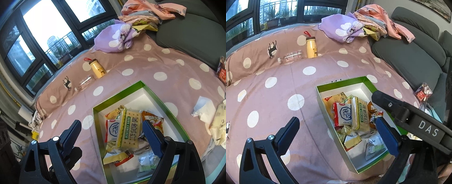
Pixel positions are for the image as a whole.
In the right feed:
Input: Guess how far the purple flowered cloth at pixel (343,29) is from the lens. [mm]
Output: It's 512 mm away.
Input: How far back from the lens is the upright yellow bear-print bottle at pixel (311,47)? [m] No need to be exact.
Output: Roughly 0.50 m from the viewpoint.
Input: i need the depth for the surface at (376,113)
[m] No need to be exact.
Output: It's roughly 0.26 m from the lens.
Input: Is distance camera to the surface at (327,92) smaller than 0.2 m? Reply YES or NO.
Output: NO.
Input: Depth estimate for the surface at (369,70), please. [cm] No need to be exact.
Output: Roughly 54 cm from the viewpoint.
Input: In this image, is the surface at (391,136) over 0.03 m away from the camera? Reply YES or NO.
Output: YES.
